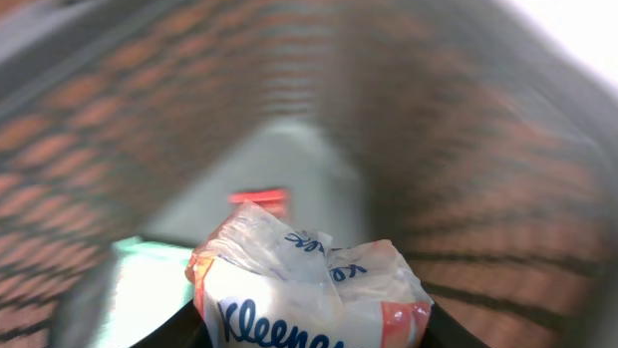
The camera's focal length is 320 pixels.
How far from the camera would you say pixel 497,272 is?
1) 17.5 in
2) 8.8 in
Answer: 2)
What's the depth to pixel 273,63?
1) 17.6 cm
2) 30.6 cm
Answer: 2)
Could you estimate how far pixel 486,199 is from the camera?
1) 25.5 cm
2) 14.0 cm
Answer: 1)
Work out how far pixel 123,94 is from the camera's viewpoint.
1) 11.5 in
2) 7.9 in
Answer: 2)
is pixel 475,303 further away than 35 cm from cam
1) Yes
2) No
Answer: 2)
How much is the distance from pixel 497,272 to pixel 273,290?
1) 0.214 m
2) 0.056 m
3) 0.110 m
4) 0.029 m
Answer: 1)
